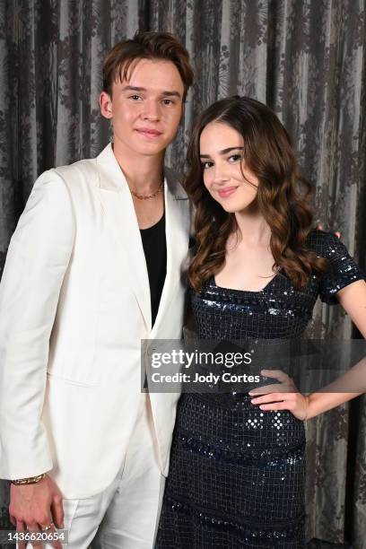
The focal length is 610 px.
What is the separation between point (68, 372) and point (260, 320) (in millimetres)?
527

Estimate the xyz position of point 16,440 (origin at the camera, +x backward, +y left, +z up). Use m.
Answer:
(-1.56, 0.42, -0.42)

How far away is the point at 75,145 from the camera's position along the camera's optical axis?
8.81ft

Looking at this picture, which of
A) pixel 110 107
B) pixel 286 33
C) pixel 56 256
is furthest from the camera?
pixel 286 33

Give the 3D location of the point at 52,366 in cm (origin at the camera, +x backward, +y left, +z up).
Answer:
(-162, 35, -24)

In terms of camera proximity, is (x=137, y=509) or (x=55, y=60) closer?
(x=137, y=509)

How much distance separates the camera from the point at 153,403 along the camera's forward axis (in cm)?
166

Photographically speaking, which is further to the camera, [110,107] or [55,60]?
[55,60]

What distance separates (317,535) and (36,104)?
7.63 ft

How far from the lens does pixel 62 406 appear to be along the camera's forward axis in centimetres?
162

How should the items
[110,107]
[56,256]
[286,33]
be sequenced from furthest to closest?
[286,33] > [110,107] > [56,256]

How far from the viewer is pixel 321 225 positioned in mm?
2646

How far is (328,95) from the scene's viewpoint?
256 centimetres

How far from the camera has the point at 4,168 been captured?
2473mm

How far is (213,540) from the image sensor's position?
66.2 inches

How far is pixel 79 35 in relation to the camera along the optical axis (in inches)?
104

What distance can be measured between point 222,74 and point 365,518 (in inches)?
81.2

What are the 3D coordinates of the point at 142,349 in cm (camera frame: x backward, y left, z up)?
(-164, 11, -20)

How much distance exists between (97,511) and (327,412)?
1406 mm

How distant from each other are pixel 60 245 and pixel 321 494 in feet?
6.42

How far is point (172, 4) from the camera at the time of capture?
8.57 ft

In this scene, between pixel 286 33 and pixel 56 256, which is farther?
pixel 286 33

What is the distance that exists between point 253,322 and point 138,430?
44 cm
